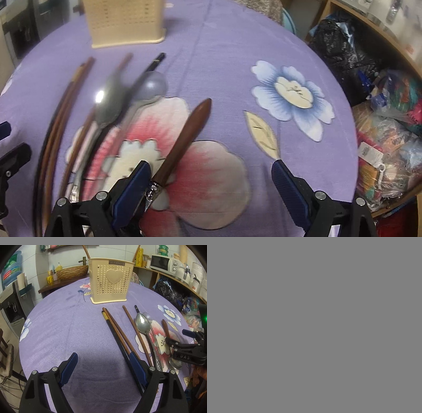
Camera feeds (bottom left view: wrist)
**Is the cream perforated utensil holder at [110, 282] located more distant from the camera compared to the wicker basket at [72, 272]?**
nope

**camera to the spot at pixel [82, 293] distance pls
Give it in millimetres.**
321mm

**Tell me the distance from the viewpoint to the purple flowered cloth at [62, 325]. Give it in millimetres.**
185mm

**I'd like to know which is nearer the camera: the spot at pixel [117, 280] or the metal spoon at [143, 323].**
the metal spoon at [143, 323]

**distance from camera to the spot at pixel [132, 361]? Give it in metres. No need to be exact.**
0.10m

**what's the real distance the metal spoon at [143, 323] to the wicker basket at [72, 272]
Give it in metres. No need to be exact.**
0.81m

